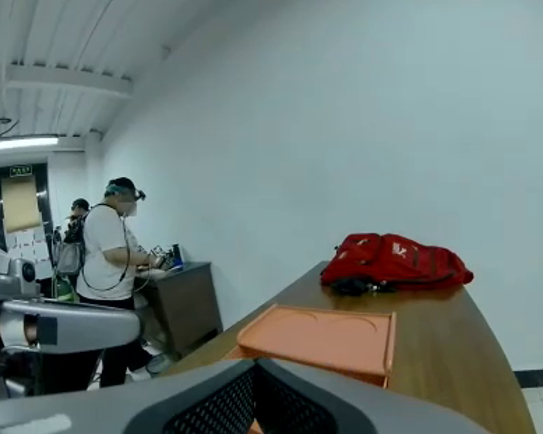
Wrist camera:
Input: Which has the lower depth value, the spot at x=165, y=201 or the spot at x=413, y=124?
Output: spot at x=413, y=124
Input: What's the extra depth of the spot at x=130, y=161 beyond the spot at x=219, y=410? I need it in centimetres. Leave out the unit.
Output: 213.6
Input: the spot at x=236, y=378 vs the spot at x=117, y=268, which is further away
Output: spot at x=117, y=268
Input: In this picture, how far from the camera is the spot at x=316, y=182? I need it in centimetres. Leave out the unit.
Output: 108.6
